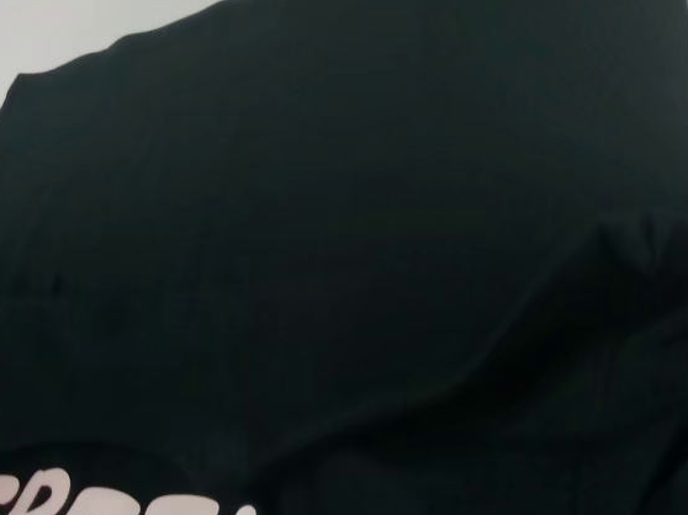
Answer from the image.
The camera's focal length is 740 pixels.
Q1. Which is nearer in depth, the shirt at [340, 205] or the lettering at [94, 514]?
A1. lettering

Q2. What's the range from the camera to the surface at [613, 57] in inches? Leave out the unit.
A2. 13.5

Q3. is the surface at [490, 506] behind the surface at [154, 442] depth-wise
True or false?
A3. False.

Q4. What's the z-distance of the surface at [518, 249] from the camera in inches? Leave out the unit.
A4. 11.7

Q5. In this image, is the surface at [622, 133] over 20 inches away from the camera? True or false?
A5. False.

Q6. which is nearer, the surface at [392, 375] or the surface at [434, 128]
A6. surface at [392, 375]

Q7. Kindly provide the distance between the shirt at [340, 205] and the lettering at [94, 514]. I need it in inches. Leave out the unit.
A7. 6.9

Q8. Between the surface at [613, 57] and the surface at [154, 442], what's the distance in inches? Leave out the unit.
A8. 10.5

